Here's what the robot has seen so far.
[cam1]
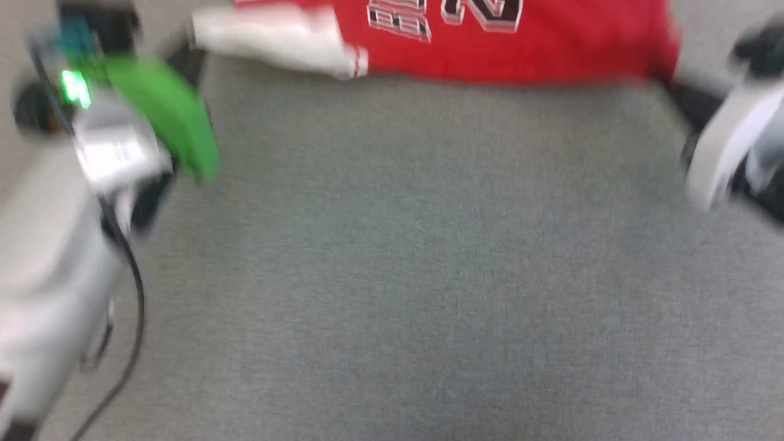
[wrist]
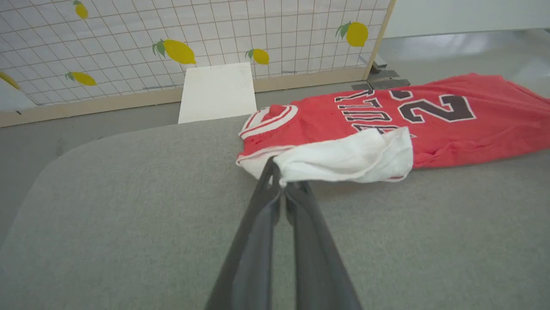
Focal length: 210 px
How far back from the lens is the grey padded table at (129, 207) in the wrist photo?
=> 219 mm.
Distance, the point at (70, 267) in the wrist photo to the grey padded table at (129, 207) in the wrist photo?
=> 72 mm.
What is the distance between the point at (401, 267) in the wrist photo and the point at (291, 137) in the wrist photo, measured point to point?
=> 165 mm.
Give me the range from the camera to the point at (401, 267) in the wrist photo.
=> 172 mm.
